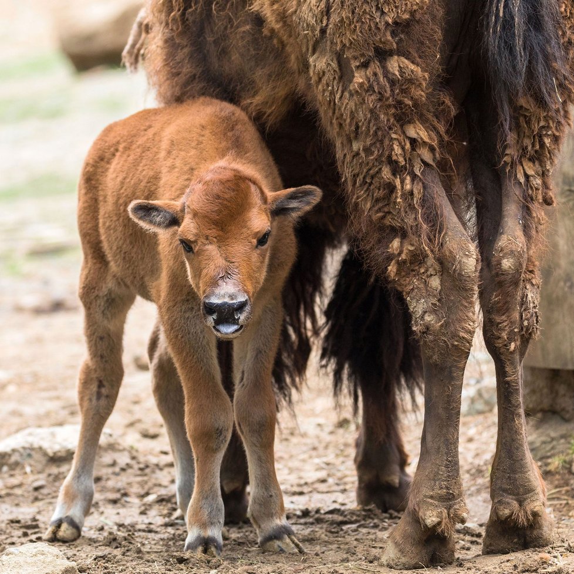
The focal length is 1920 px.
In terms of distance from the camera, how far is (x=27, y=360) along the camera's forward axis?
19281 mm

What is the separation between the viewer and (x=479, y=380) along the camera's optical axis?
581 inches

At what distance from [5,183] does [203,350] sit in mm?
26911

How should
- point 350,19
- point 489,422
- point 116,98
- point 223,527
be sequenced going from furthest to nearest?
point 116,98 → point 489,422 → point 223,527 → point 350,19

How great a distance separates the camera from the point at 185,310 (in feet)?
31.4

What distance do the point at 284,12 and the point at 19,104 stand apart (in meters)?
37.1

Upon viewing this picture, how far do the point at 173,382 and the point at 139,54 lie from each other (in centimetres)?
249

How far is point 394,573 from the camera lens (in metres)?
8.35

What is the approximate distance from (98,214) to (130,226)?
29.5 inches

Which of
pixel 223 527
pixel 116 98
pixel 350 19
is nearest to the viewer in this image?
pixel 350 19

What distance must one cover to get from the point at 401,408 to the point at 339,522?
1.48 metres

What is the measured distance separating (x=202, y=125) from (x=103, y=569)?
8.33 ft

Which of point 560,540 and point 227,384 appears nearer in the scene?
point 560,540

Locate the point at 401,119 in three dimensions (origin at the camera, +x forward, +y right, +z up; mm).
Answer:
(8516, 508, 743)

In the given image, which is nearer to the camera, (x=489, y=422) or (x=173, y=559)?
(x=173, y=559)

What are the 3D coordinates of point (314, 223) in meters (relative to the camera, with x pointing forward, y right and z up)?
(11.30, 0.16, 0.37)

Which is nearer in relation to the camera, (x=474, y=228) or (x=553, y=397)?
(x=474, y=228)

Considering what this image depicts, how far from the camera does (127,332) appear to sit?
69.7ft

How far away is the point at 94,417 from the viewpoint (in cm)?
1118

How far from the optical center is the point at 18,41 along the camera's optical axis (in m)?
62.3

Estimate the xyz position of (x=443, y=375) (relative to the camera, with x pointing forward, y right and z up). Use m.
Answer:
(8.52, 0.70, -0.39)

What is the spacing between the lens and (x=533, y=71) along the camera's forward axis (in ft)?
28.7

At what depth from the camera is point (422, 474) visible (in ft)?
27.9
